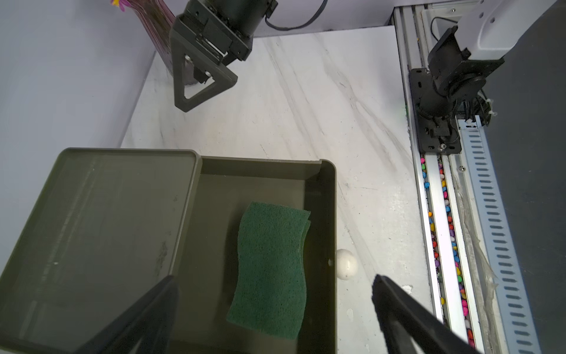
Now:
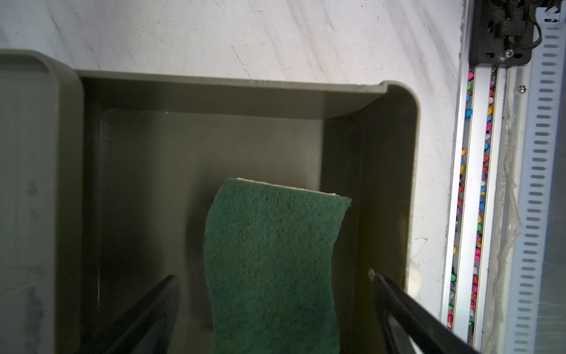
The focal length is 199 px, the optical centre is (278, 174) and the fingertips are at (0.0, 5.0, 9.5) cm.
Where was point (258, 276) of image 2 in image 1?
[263, 247]
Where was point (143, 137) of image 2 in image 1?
[210, 187]
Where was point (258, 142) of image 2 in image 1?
[269, 191]
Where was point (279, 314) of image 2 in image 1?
[273, 268]
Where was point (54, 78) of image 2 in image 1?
[196, 160]
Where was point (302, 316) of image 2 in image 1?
[285, 271]
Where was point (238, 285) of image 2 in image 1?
[253, 251]
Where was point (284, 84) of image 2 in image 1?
[279, 160]
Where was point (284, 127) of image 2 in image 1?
[284, 183]
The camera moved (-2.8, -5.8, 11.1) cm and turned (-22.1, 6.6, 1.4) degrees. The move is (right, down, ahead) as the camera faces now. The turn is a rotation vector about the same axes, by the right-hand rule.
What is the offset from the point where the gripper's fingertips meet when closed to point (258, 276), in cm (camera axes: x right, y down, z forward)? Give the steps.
Same point in image 1: (263, 247)
Lens distortion: small
With the camera's turn undone = (263, 247) rotated by (22.1, -6.6, -1.4) degrees = (242, 168)
Parallax in y = 168 − 276 = -108 px
Pixels from centre = 168 − 174 = -6 px
Depth = (focal length × move down − pixels from centre × move ahead) ÷ parallax = (199 × (-5.8) − (-6) × 11.1) ÷ (-108) = (-1154.2 − (-66.6)) ÷ (-108) = -1087.6 ÷ (-108) = 10.1 cm
Right of the camera ≈ -1.0 cm
Down from the camera ≈ 4.8 cm
Offset = (right, down, depth) − fingertips = (-1.0, 4.8, 10.1) − (0.0, 5.0, 9.5) = (-1.0, -0.2, 0.6) cm
Would closing now pinch that exact spot? maybe
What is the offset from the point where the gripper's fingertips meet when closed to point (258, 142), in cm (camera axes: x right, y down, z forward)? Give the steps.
Same point in image 1: (269, 191)
Lens distortion: small, but non-square pixels can throw off triangulation
Estimated depth ≈ 14.3 cm
Right of the camera ≈ -1.4 cm
Down from the camera ≈ -2.1 cm
Offset = (right, down, depth) − fingertips = (-1.4, -2.1, 14.3) − (0.0, 5.0, 9.5) = (-1.4, -7.1, 4.8) cm
Would closing now pinch that exact spot? no
